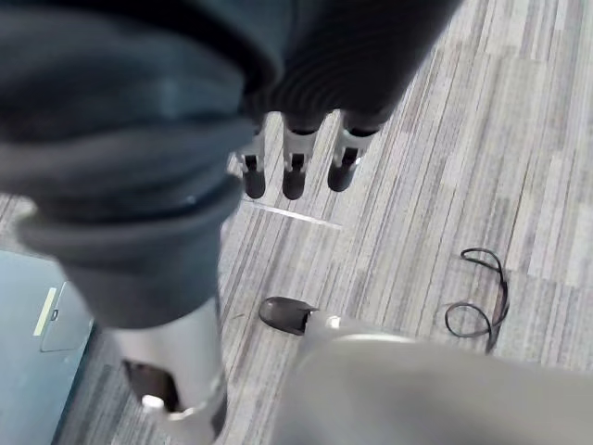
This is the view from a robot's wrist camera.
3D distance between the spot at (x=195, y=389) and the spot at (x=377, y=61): 8.2 centimetres.
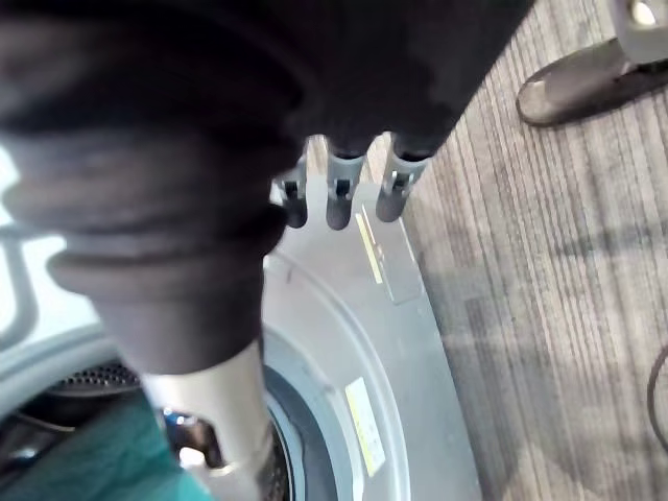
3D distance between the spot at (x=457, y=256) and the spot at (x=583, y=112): 21.5 centimetres.
